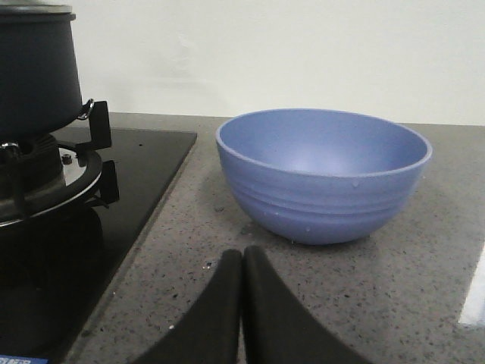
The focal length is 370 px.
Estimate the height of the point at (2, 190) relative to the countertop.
0.023 m
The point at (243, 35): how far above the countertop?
0.120 m
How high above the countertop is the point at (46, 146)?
0.043 m
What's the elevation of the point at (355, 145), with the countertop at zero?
0.056 m
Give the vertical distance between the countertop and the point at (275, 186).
0.061 m
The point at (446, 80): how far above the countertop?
0.063 m
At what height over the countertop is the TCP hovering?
0.080 m
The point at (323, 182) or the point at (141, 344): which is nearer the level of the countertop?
the point at (141, 344)
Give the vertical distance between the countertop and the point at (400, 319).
0.000 m
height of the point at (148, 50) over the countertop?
0.095 m
